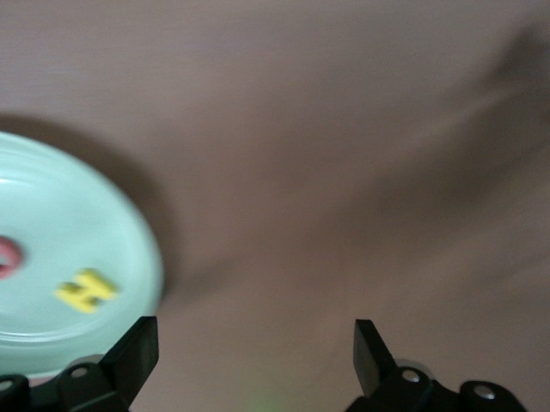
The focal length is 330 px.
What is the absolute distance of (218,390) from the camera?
13.86 inches

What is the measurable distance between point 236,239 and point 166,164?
0.272 feet

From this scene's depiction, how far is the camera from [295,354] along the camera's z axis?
35.3cm

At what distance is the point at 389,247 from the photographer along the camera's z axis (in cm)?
31.7

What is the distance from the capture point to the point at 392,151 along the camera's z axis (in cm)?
27.4

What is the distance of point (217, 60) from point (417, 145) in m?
0.172

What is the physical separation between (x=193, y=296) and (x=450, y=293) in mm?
272

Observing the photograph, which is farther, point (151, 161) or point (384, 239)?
point (384, 239)

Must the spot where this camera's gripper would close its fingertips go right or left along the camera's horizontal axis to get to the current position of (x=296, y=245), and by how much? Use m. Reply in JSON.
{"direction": "right", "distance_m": 0.027}

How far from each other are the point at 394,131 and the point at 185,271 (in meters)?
0.208

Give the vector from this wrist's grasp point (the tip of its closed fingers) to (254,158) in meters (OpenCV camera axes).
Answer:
(-0.007, -0.101, 0.088)

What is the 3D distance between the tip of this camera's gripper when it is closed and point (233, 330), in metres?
0.168

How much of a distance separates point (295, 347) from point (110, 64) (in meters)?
0.300

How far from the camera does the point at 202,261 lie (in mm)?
281

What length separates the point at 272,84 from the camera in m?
0.233

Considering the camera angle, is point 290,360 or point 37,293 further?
point 290,360

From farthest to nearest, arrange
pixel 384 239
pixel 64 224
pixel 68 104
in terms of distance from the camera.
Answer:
pixel 384 239 → pixel 64 224 → pixel 68 104

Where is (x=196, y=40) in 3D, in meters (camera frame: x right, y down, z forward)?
(-0.052, -0.109, 0.212)

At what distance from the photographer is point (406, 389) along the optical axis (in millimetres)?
98

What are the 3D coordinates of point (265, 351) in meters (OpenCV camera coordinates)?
(-0.012, 0.146, 0.341)

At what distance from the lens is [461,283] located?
35.9 cm

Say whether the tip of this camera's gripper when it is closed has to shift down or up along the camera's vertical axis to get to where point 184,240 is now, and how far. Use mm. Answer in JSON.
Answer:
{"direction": "up", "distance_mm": 37}

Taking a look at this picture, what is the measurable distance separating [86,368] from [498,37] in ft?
1.074

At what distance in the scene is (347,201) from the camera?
11.22 inches

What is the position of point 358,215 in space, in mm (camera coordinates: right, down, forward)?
(71, 5, 294)

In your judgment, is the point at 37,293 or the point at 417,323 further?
the point at 417,323

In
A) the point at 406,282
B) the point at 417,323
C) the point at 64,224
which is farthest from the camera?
the point at 417,323
